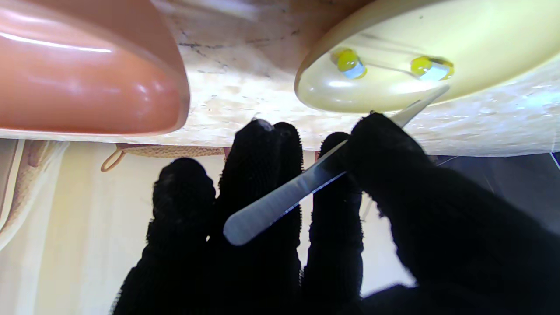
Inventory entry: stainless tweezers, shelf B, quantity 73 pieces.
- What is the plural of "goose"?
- Geese.
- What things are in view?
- Metal tweezers, black fuzzy fingers, a pale yellow dish, an orange-red dish and two small yellow items with pale blue parts.
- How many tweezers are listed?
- The entry lists 73 pieces.
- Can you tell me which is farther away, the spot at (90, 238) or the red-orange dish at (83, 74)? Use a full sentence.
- Between the spot at (90, 238) and the red-orange dish at (83, 74), the object deeper in the scene is the spot at (90, 238).
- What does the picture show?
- A black, fuzzy-looking gripper or gloved hand holds metal tweezers near a pale yellow dish containing two small yellow items, with an orange-red dish beside it.
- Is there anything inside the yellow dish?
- Yes, small yellow items.
